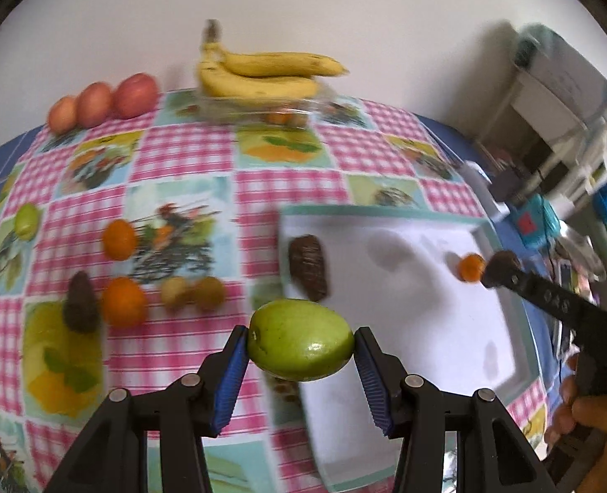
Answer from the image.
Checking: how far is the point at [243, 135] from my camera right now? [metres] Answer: 0.309 m
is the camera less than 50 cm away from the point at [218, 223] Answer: yes
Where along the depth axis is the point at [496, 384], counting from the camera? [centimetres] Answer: 20.2 cm
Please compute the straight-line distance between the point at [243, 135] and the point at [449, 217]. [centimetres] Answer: 28.5 cm
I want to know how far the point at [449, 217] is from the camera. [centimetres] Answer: 28.3 cm
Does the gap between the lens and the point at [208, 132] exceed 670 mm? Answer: no
